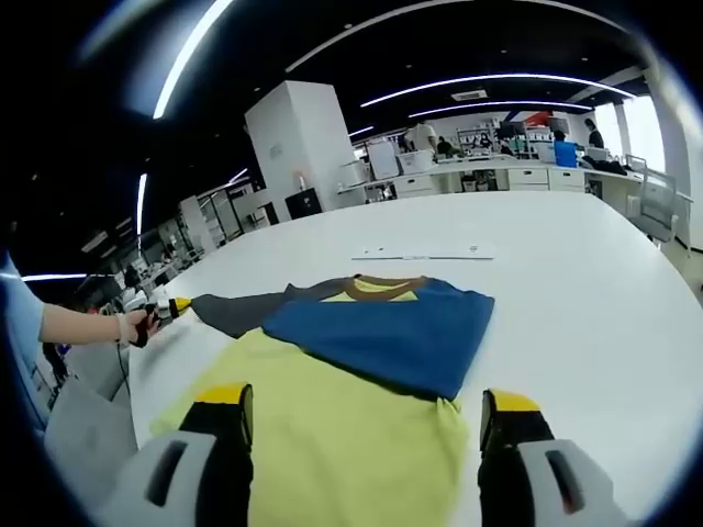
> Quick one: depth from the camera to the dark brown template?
No dark brown template in view, so I can't say.
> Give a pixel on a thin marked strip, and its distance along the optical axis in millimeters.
(x=424, y=256), 416 mm
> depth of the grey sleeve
Approximately 435 mm
